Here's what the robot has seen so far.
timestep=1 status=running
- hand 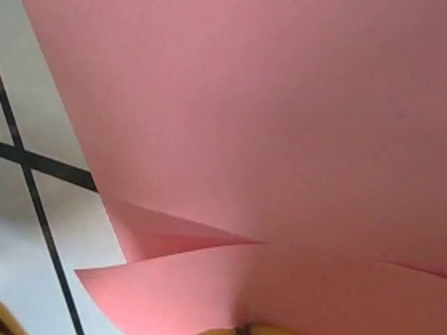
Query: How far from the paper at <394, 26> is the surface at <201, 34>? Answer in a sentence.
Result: The surface at <201, 34> and the paper at <394, 26> are 26 millimetres apart.
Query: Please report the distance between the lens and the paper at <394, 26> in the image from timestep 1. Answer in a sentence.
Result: Seen from the camera, the paper at <394, 26> in the image from timestep 1 lies at a depth of 56 millimetres.
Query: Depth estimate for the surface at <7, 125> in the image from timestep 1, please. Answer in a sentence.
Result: The range from the camera to the surface at <7, 125> in the image from timestep 1 is 125 millimetres.
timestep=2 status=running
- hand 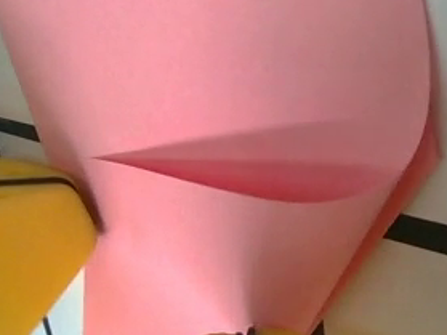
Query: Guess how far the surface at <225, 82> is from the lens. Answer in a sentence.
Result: Looking through the camera, the surface at <225, 82> is about 90 millimetres away.
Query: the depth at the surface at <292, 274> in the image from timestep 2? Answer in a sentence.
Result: In camera coordinates, the surface at <292, 274> in the image from timestep 2 has a depth of 93 millimetres.
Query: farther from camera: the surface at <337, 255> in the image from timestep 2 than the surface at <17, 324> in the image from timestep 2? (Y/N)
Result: N
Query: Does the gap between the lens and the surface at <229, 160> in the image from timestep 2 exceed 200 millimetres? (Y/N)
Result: N
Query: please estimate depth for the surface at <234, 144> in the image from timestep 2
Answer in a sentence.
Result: From where the picture was taken, the surface at <234, 144> in the image from timestep 2 is about 93 millimetres away.
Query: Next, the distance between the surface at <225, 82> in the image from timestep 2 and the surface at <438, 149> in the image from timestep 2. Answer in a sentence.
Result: The 3D distance between the surface at <225, 82> in the image from timestep 2 and the surface at <438, 149> in the image from timestep 2 comes to 33 millimetres.
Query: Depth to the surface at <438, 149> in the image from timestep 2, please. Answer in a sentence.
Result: The camera sees the surface at <438, 149> in the image from timestep 2 at a depth of 69 millimetres.
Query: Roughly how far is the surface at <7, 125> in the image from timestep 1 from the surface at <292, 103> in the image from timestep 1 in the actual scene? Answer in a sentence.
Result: distance from the surface at <7, 125> in the image from timestep 1 to the surface at <292, 103> in the image from timestep 1 is roughly 75 millimetres
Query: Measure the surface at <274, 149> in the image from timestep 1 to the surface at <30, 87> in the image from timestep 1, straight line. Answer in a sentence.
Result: Measured in 3D, the distance from the surface at <274, 149> in the image from timestep 1 to the surface at <30, 87> in the image from timestep 1 is 55 millimetres.
